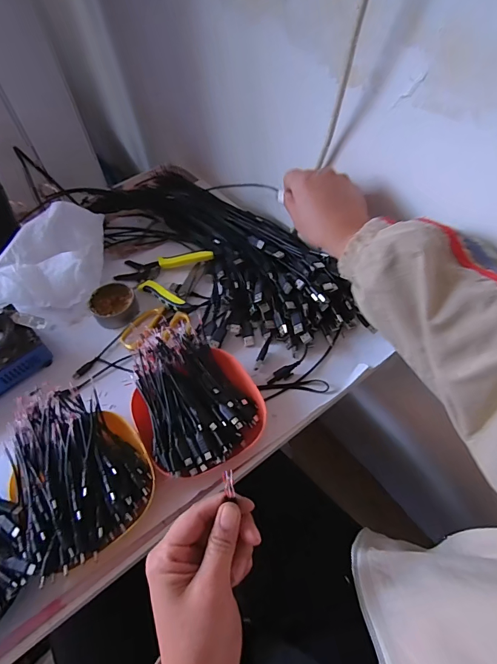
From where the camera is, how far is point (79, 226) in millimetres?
570

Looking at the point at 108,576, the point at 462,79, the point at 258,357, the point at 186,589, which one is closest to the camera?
the point at 186,589

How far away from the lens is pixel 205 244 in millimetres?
626

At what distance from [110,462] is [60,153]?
0.577m

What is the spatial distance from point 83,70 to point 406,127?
3.135ft

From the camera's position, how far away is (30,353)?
495 mm

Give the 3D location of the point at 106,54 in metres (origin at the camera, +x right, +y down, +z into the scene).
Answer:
(-0.292, -0.570, 0.811)

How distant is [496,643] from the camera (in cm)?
20.1

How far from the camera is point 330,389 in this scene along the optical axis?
0.474 m

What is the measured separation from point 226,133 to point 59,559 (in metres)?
0.612

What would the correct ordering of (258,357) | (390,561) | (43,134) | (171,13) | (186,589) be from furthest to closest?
1. (43,134)
2. (171,13)
3. (258,357)
4. (390,561)
5. (186,589)

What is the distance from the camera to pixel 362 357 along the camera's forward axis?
0.496 meters

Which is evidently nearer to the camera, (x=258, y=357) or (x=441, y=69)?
(x=441, y=69)

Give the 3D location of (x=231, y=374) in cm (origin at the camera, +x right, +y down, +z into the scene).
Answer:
(-2.0, 5.0, 46.3)

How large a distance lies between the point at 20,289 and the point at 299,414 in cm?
43.3

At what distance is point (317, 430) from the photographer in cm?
94.6

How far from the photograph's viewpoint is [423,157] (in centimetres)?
36.4

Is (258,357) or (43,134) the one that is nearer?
(258,357)

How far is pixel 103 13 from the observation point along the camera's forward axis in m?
0.721

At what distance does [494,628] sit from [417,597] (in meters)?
0.060

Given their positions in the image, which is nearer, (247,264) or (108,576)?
(108,576)

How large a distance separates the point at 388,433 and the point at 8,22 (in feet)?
2.889

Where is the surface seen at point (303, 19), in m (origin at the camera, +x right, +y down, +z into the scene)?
(0.055, -0.311, 0.392)
